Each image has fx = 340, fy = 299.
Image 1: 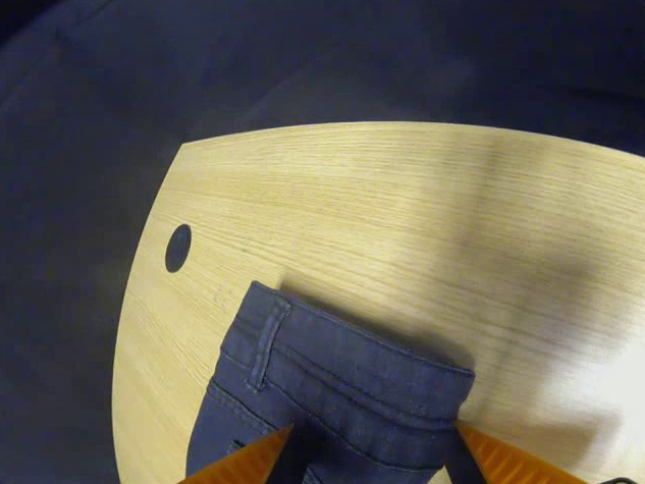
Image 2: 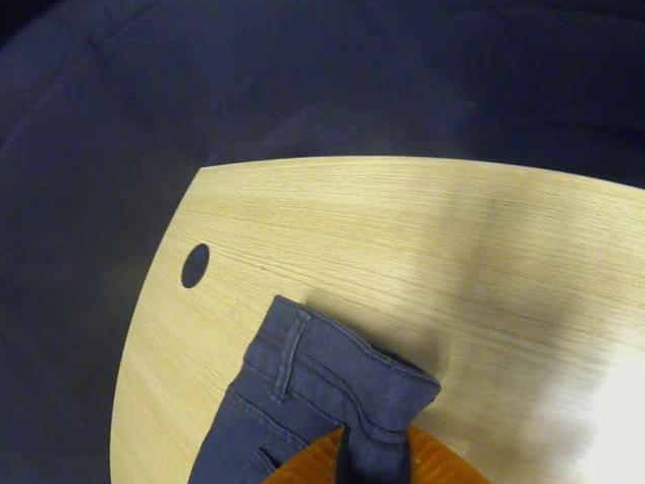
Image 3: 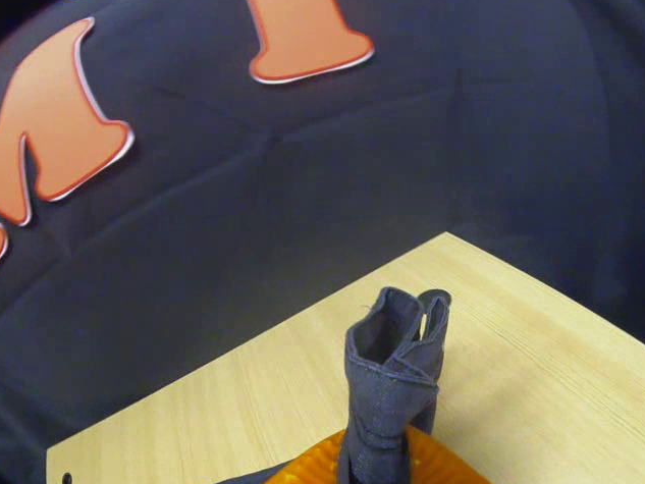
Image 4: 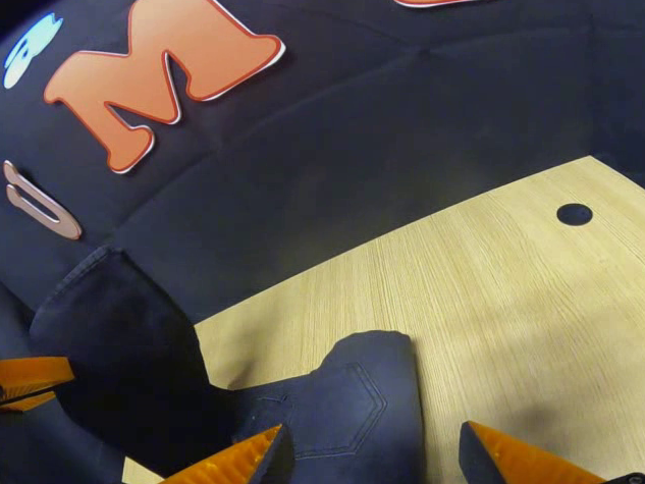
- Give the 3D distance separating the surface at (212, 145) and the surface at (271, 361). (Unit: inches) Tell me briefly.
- Straight line: 14.9 in.
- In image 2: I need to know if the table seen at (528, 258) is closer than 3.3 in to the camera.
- no
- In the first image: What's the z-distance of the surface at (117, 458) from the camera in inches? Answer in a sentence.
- That's 13.6 in.
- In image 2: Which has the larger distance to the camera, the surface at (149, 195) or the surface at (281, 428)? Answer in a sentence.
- That's the surface at (149, 195).
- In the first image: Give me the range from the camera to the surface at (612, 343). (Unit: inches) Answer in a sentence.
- The surface at (612, 343) sits about 3.3 in away.
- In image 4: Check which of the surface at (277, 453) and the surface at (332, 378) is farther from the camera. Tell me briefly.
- Looks like the surface at (332, 378).
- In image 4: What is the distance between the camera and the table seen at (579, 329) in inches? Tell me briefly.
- Close to 9.2 in.
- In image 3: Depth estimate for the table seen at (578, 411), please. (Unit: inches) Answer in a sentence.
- It's about 7.8 in away.
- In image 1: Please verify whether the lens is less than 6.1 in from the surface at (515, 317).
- yes
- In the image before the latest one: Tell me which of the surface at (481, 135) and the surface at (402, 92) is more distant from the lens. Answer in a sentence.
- The surface at (481, 135) is the farther one.
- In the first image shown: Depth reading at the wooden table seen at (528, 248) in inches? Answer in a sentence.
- The depth is 4.8 in.
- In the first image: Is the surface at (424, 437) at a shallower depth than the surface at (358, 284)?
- yes
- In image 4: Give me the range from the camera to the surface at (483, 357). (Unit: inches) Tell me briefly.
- 11.0 in, roughly.
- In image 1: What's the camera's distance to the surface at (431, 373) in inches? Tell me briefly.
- Estimated at 4.6 in.
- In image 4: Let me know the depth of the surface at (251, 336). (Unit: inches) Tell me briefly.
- 22.0 in, roughly.
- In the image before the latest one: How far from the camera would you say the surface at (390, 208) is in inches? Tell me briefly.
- Approximately 19.0 in.
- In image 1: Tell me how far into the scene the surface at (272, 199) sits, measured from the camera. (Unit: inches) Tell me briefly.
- Close to 9.4 in.
